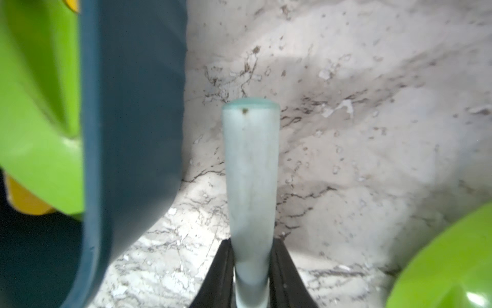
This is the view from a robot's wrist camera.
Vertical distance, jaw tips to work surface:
0.016 meters
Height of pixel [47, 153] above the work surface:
0.046 meters
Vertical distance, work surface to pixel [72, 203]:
0.037 meters
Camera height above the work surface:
0.103 meters
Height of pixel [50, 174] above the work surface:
0.043 meters
